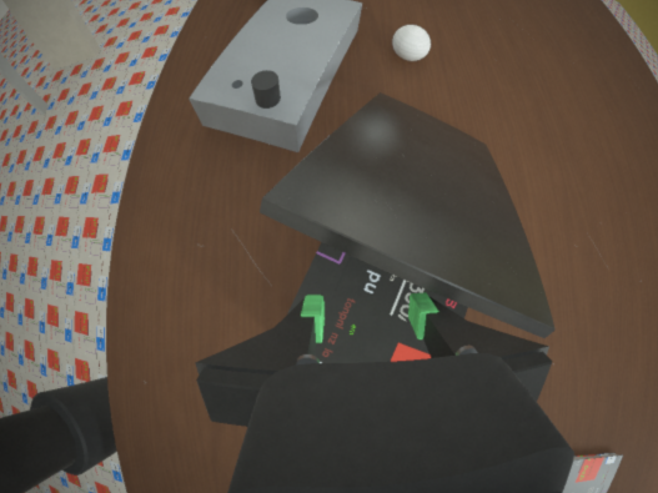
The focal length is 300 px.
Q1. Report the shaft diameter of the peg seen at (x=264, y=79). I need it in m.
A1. Approx. 0.021 meters.

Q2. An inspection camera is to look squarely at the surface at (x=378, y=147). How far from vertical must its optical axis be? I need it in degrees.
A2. Approx. 36°.

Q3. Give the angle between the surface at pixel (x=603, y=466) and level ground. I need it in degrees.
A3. Approx. 0°.

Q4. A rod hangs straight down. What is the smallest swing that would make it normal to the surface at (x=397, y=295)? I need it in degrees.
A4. Approx. 0°.

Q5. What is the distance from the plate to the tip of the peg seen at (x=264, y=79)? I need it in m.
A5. Approx. 0.023 meters.

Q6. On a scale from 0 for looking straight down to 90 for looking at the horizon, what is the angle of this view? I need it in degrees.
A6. Approx. 12°.

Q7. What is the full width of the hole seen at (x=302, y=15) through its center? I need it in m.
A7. Approx. 0.034 meters.

